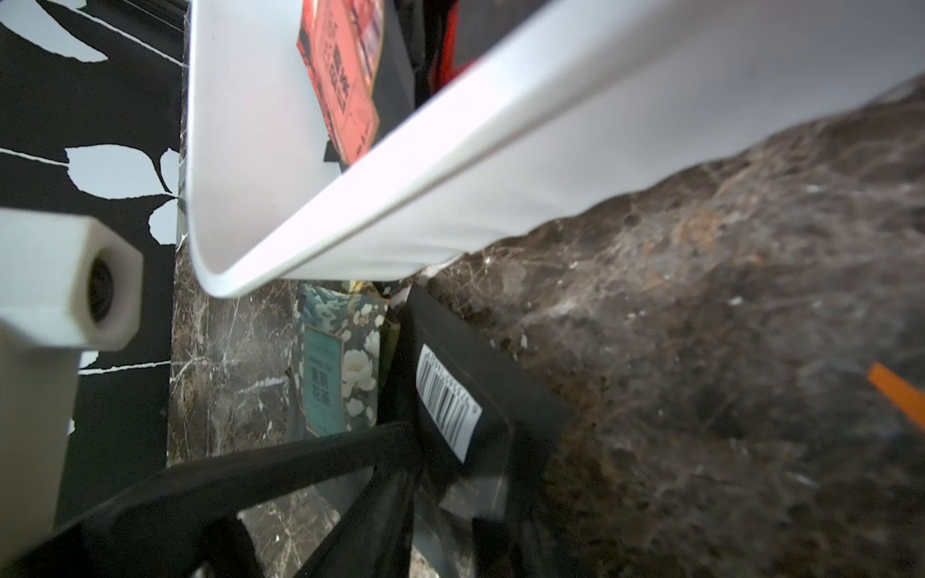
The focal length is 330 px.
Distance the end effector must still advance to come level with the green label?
Estimated 55 mm.
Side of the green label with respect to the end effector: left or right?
Looks like left.
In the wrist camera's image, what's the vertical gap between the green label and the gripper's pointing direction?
I'd say 7 mm up.
